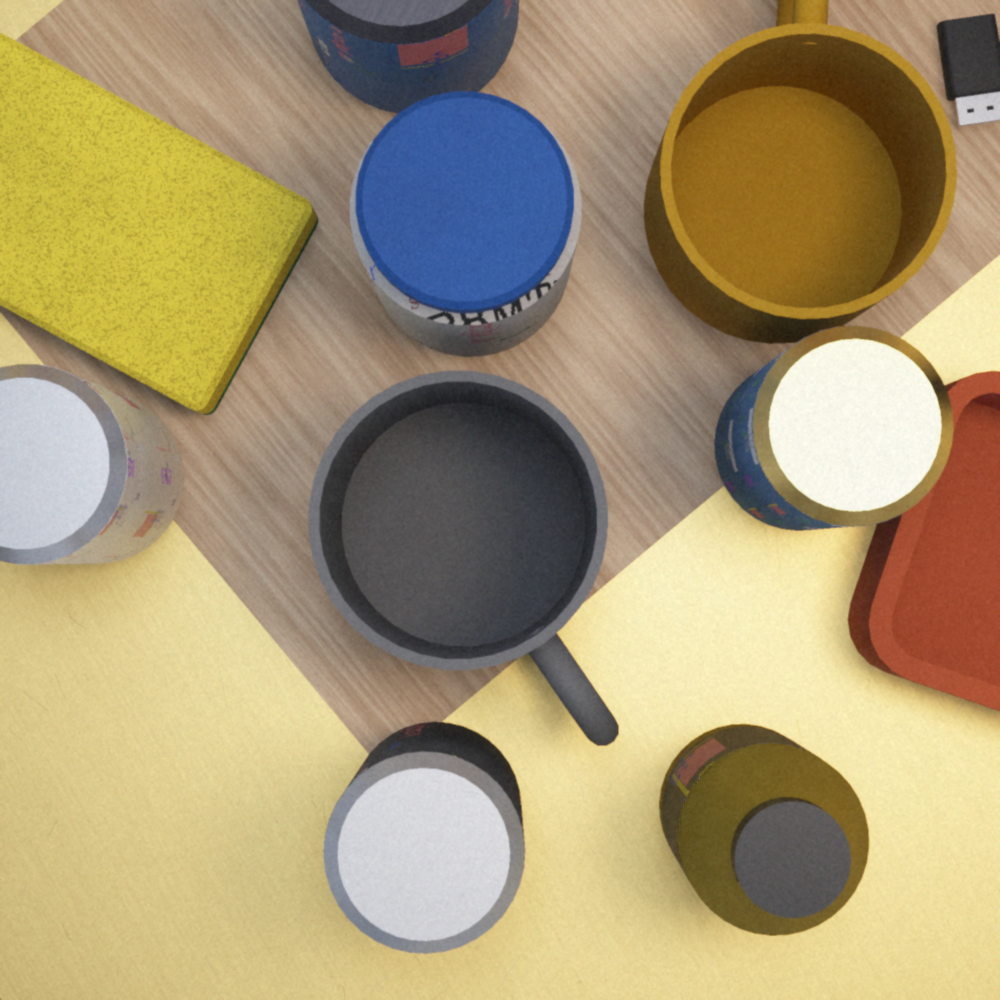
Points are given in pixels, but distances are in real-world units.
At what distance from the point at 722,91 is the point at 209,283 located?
16.7cm

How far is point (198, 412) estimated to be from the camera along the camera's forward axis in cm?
81.4

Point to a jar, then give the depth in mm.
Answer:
[466, 222], 687 mm

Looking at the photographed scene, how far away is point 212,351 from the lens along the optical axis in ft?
2.609

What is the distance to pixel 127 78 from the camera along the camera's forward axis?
2.715 feet

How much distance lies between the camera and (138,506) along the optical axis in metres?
0.733

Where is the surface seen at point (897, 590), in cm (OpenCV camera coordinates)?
(11.7, 2.7, 77.6)

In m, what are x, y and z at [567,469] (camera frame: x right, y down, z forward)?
(0.021, -0.009, 0.821)

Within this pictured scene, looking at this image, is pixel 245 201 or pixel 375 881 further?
pixel 245 201

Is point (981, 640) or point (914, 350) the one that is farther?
point (981, 640)

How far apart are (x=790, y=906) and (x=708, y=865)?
3.7 centimetres

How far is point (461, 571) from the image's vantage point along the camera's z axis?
32.29 inches

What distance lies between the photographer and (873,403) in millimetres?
691

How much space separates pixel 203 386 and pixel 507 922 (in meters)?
0.192

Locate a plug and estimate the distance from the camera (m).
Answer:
[971, 67], 0.818 m

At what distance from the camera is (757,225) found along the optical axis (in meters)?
0.822

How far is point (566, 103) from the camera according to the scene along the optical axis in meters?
0.827

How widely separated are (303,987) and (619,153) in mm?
279
